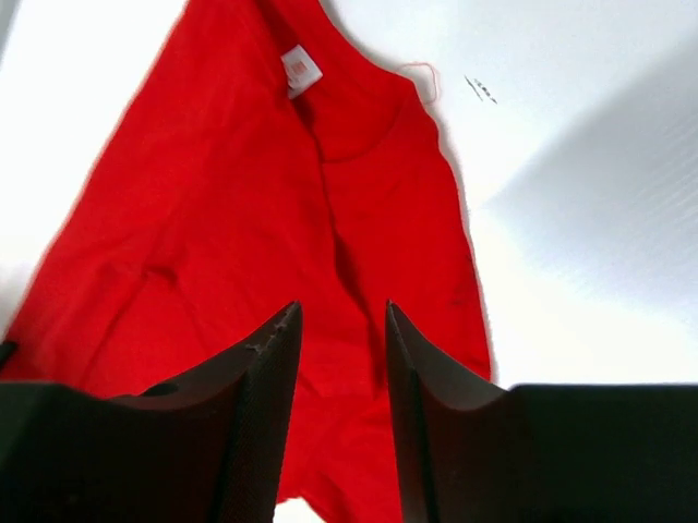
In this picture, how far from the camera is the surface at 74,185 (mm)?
approx. 411 mm
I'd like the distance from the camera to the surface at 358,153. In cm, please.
approx. 26.9 cm
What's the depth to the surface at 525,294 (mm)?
approx. 243 mm
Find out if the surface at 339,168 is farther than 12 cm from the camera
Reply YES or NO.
YES
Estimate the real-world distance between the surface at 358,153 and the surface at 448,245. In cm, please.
approx. 8.1 cm
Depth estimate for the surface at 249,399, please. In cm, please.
approx. 8.3 cm
